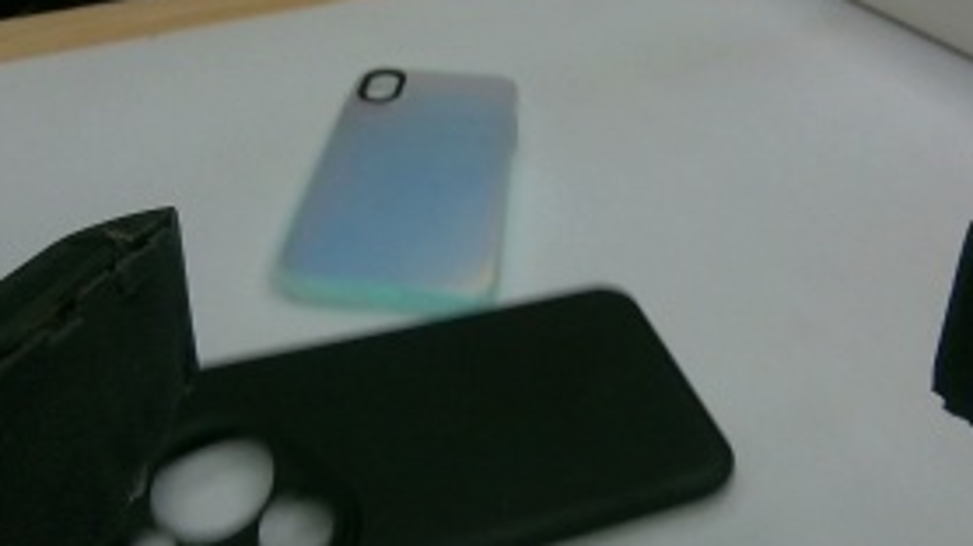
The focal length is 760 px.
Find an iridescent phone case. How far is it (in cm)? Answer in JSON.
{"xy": [393, 246], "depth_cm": 27.3}
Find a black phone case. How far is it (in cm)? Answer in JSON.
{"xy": [484, 432], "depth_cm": 20.2}
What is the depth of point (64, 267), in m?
0.07
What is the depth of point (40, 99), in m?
0.33
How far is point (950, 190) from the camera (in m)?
0.32
